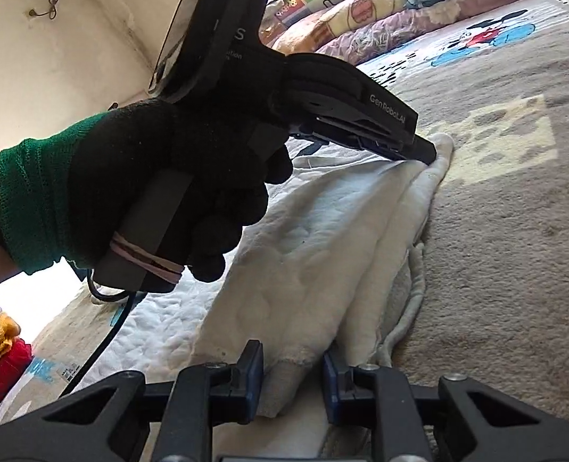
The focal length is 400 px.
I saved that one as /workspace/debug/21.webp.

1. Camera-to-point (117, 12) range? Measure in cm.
about 214.7 cm
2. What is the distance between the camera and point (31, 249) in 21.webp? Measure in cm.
about 16.7 cm
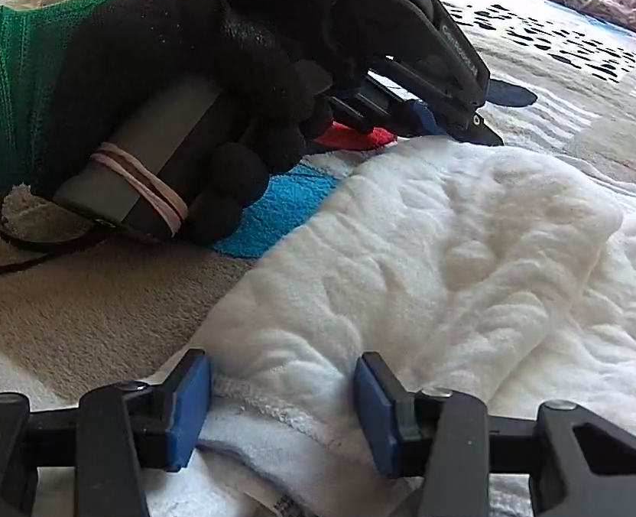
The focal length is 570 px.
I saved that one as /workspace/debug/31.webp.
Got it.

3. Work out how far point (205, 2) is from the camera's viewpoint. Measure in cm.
about 19.2 cm
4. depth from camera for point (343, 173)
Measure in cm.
about 28.2 cm
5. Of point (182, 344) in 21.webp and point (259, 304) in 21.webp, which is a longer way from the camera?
point (182, 344) in 21.webp
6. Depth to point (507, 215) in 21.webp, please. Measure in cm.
about 17.3 cm
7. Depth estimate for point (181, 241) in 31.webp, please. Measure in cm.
about 22.2 cm
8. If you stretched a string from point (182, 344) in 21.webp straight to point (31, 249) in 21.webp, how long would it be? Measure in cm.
about 11.6 cm
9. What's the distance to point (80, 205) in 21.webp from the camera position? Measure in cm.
about 16.5 cm
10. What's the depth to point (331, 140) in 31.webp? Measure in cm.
about 30.5 cm
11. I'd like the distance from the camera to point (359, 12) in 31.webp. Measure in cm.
about 22.0 cm
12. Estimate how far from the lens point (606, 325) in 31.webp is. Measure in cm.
about 15.5 cm
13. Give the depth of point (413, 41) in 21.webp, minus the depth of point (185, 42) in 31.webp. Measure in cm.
81.8 cm
